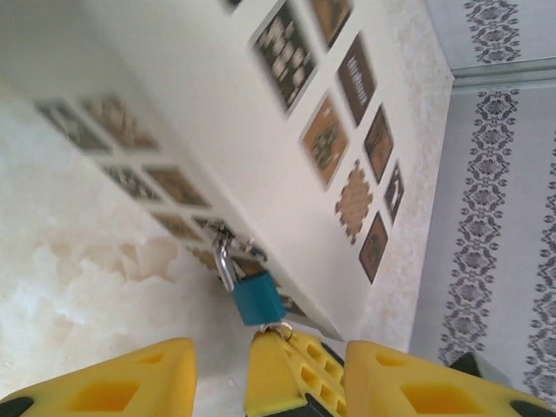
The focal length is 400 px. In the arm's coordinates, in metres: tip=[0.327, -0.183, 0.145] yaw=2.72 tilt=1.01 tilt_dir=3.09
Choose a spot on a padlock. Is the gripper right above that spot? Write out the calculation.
Padlock: at (258, 302)
Spot straight below the gripper: (13, 268)
Offset right in the image ≈ 0.078 m
Offset up in the image ≈ -0.022 m
Image right, in the arm's axes = (cos(yaw), sin(yaw)) = (cos(2.72), sin(2.72)) = (-0.912, 0.409)
Image up, in the arm's axes = (-sin(yaw), cos(yaw)) = (-0.409, -0.912)
Move = offset right × image right + offset up × image up = 0.078 × (-0.912, 0.409) + (-0.022) × (-0.409, -0.912) = (-0.062, 0.052) m
New position = tip + move = (0.327, -0.183) + (-0.062, 0.052) = (0.265, -0.131) m
Length of the move = √((-0.062)² + 0.052²) = 0.081 m
Lined up (within 0.02 m)? 0.081 ≥ 0.02, so no
